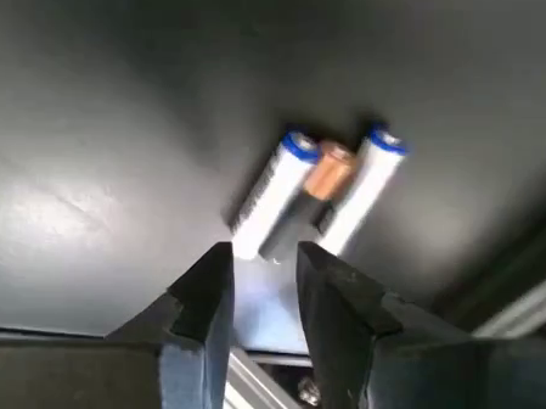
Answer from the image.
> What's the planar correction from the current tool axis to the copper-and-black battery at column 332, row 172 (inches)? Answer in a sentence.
The sideways and vertical offset from the gripper's axis to the copper-and-black battery at column 332, row 172 is 0.7 inches right and 1.0 inches up.
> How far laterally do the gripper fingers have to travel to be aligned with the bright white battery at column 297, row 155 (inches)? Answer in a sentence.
The left/right gap between the gripper fingers and the bright white battery at column 297, row 155 measures 0.3 inches right.
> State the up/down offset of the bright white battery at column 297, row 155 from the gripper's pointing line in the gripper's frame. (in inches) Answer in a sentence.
The TCP, moving up or down in the tool frame to center on the bright white battery at column 297, row 155, needs to go 1.2 inches up.
